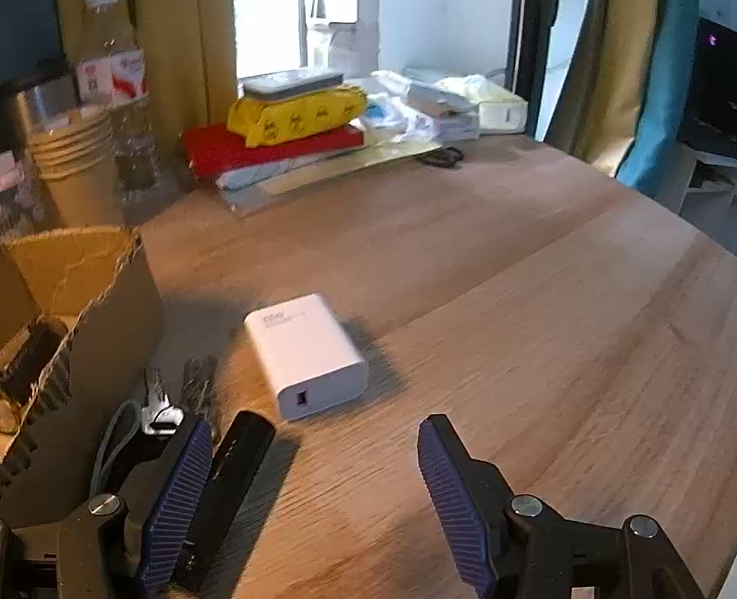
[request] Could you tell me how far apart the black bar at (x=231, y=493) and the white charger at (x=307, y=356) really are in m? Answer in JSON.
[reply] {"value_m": 0.074}
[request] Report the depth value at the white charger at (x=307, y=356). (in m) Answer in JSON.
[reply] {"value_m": 0.201}
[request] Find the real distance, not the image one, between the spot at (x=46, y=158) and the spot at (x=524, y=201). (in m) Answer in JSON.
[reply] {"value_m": 0.423}
